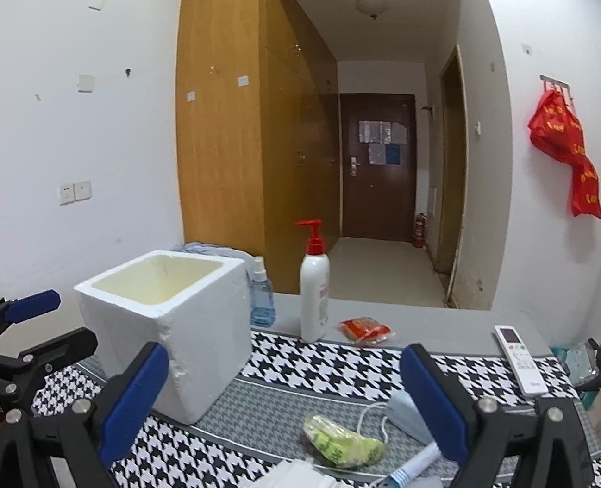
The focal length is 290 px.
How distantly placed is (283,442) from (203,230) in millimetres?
1590

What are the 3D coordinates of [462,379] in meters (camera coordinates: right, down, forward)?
(0.245, 0.194, 0.336)

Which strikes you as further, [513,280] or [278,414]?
[513,280]

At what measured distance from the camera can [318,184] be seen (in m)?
2.672

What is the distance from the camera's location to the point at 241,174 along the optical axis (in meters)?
1.528

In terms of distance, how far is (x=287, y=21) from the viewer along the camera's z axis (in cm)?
162.5

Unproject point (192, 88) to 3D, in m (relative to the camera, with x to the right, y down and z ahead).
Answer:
(-0.636, -0.966, 1.458)

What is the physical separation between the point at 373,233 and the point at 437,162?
1.431m

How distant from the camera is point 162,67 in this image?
4.405ft

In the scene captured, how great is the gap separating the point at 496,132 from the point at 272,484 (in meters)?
1.660

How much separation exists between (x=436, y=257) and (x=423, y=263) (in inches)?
11.25

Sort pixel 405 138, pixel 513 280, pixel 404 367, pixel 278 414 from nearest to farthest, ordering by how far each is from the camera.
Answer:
pixel 404 367 → pixel 278 414 → pixel 513 280 → pixel 405 138

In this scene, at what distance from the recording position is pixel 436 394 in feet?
0.244

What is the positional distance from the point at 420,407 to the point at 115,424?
101mm

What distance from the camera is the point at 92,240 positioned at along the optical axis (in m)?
1.080

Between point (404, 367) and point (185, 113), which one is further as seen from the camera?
point (185, 113)

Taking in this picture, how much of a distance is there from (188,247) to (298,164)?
1.007m

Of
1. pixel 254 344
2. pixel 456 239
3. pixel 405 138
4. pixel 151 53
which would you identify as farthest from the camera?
pixel 405 138

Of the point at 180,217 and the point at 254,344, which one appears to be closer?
the point at 254,344

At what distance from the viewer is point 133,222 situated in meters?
1.325

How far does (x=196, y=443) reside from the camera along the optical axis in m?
0.249

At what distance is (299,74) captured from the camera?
1.949 meters

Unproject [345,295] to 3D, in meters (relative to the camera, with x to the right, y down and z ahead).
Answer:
(0.372, 0.415, 2.282)
